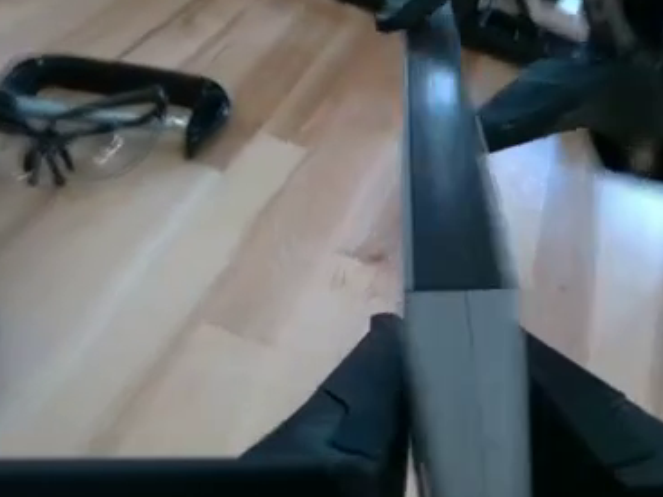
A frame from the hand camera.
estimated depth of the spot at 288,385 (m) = 0.313
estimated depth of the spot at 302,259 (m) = 0.367
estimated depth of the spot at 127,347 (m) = 0.313
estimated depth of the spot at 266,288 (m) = 0.350
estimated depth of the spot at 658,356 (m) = 0.362
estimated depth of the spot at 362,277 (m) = 0.367
